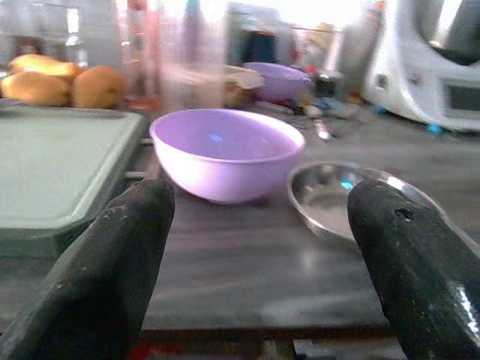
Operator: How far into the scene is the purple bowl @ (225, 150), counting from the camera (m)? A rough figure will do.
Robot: 0.32 metres.
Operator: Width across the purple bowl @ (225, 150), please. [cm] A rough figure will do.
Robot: 12 centimetres
